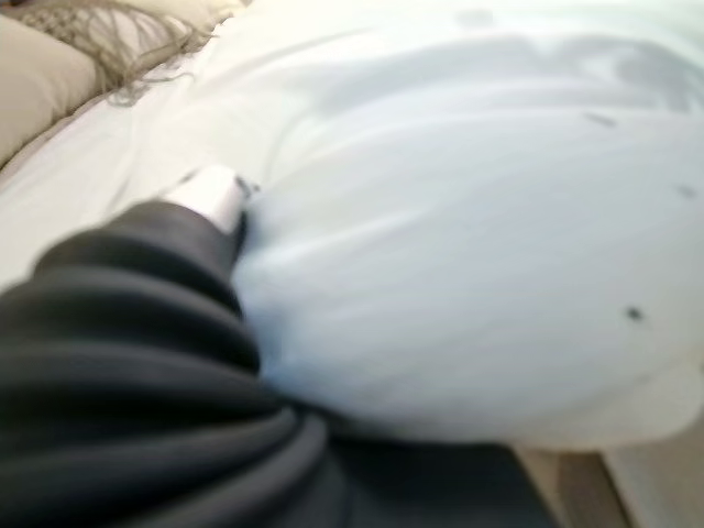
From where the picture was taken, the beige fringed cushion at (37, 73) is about 57 cm away.
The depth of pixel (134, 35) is 75 cm.
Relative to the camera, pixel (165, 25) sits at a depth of 84 cm.
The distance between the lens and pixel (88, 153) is 46 cm.
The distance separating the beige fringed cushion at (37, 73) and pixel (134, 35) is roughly 27 cm.
